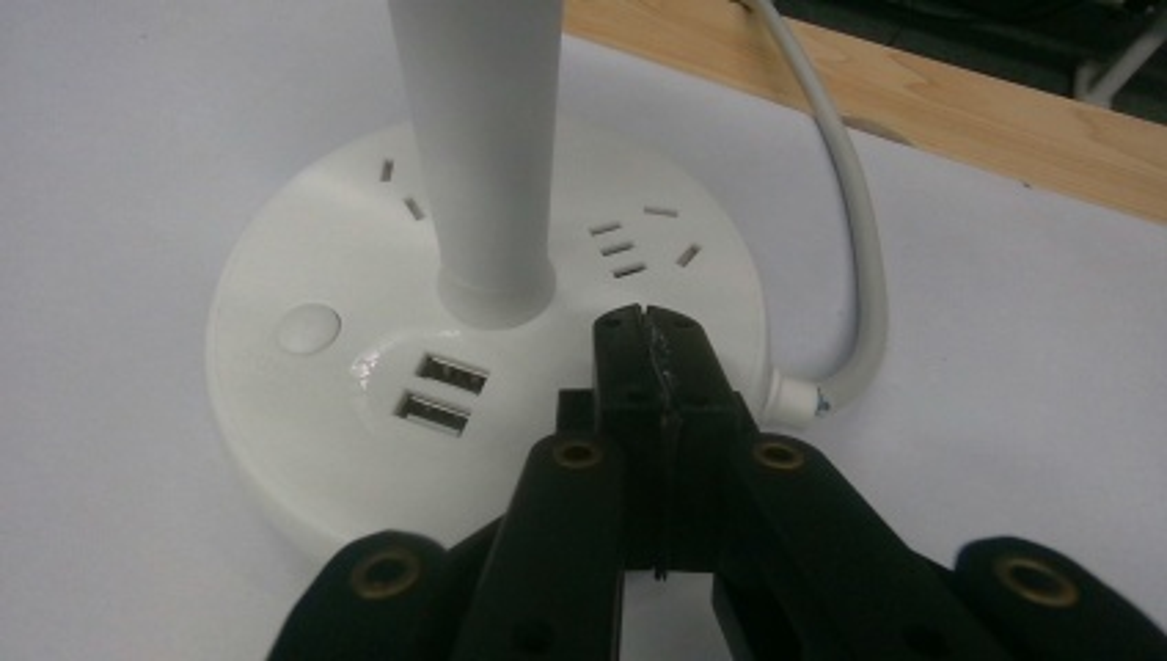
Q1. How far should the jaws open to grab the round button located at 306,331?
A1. 1.2 centimetres

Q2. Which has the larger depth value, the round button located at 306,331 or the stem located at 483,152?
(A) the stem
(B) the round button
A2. B

